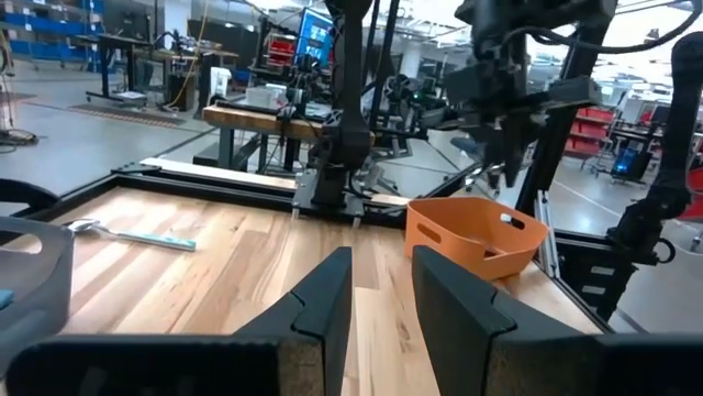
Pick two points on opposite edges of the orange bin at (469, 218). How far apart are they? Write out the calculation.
Actual size ≈ 19.5 cm
Opposite edges: (408, 215), (534, 254)
Apparent size = √((534 - 408)² + (254 - 215)²) = 132 px
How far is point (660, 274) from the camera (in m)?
2.861
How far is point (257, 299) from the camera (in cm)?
39.1
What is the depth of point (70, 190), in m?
0.520
